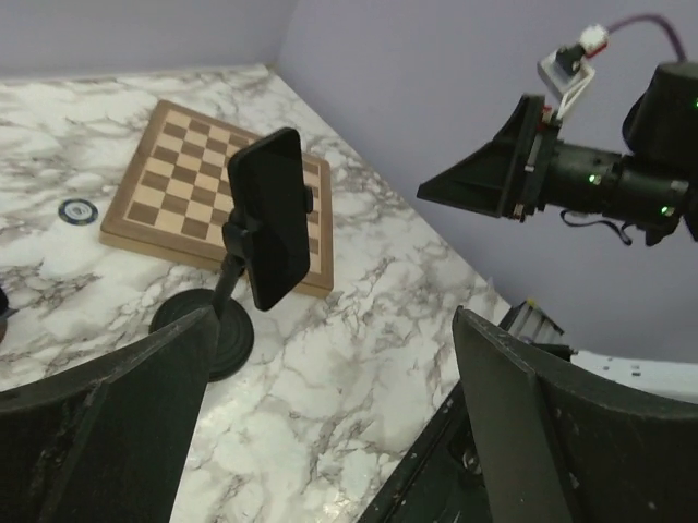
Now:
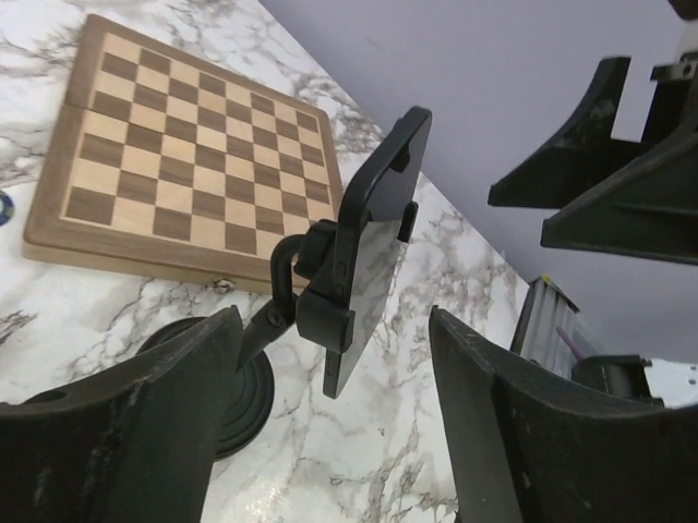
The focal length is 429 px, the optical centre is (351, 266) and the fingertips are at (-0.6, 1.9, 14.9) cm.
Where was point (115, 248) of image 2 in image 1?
[156, 240]
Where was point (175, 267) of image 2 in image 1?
[194, 255]
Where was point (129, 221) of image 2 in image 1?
[166, 224]
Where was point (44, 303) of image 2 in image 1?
[107, 270]
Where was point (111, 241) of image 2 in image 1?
[154, 235]
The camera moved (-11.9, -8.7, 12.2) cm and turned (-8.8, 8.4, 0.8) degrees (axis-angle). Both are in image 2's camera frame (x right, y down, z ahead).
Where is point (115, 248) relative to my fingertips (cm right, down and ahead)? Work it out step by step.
In image 1: (156, 240)
Lens distortion: small
Corrected for the turn = (156, 240) rotated by (8.8, -8.4, -0.8) degrees = (68, 171)
Parallax in y = 171 - 248 = -77 px
Pixels from centre = 171 - 266 = -95 px
Depth = (focal length × move down - pixels from centre × move ahead) / parallax = (429 × (-8.7) - (-95) × 12.2) / (-77) = (-3732.3 - (-1159)) / (-77) = -2573.3 / (-77) = 33.4 cm
Right of the camera ≈ -18.7 cm
Down from the camera ≈ -1.4 cm
Offset = (right, down, depth) - fingertips = (-18.7, -1.4, 33.4) - (-0.6, 1.9, 14.9) = (-18.1, -3.3, 18.5) cm
Between the fingers? no
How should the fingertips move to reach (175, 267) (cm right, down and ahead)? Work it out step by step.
In image 1: (194, 255)
Lens distortion: small
Corrected for the turn = (194, 255) rotated by (8.8, -8.4, -0.8) degrees = (114, 188)
Parallax in y = 188 - 267 = -79 px
Pixels from centre = 188 - 266 = -78 px
Depth = (focal length × move down - pixels from centre × move ahead) / parallax = (429 × (-8.7) - (-78) × 12.2) / (-79) = (-3732.3 - (-951.6)) / (-79) = -2780.7 / (-79) = 35.2 cm
Right of the camera ≈ -14.6 cm
Down from the camera ≈ 0.1 cm
Offset = (right, down, depth) - fingertips = (-14.6, 0.1, 35.2) - (-0.6, 1.9, 14.9) = (-14.0, -1.8, 20.3) cm
Between the fingers? no
